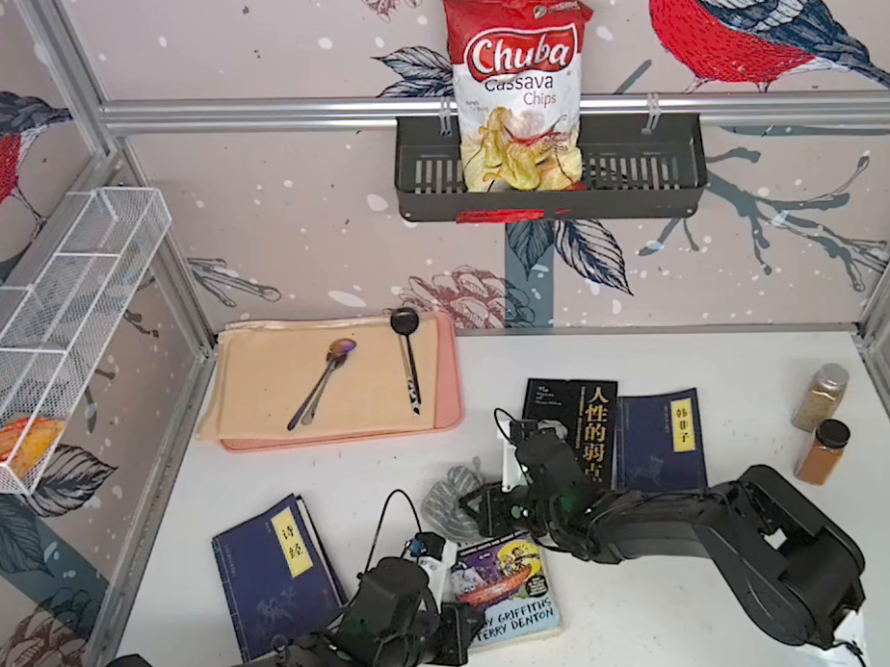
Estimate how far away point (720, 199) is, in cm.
111.3
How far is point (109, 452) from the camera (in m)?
0.988
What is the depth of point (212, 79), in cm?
93.5
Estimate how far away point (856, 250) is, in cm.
119.7
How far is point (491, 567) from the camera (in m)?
0.929
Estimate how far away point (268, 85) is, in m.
0.945
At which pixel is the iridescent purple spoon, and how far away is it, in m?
(339, 348), 1.204 m
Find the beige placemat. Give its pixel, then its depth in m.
(311, 376), 1.164 m
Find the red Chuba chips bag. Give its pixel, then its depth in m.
(515, 58), 0.830 m
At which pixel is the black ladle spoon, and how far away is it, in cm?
(405, 321), 124.4 cm
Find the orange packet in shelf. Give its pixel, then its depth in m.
(29, 448), 0.677 m
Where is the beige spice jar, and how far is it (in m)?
(821, 397), 1.034 m
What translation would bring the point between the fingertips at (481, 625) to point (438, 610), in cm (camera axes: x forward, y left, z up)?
-8.5, 4.5, 4.5
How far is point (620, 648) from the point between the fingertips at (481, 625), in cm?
17.9
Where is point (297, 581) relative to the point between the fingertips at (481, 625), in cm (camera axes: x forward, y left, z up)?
2.6, 23.9, 4.7
